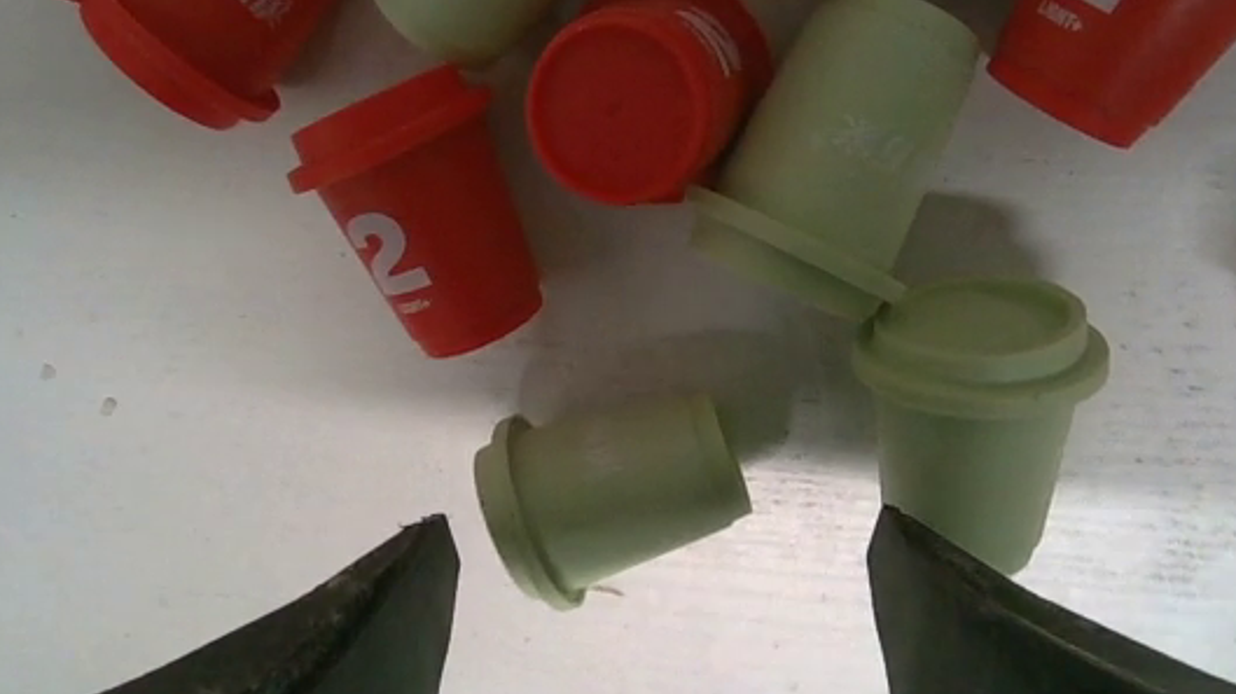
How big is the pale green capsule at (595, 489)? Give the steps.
True size ≈ 4.2 cm
Opposite edges: (493, 534), (723, 435)
Size in pixels = √((723 − 493)² + (534 − 435)²) = 250 px
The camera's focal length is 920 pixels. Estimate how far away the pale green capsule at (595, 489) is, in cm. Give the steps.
Depth = focal length × true size ÷ size in pixels = 920 × 4.2 ÷ 250 = 15.5 cm
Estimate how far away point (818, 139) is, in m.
0.127
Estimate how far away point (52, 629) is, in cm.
24.1
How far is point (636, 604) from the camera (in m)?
0.193
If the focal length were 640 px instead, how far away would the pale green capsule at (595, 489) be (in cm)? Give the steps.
Depth = focal length × true size ÷ size in pixels = 640 × 4.2 ÷ 250 = 10.8 cm
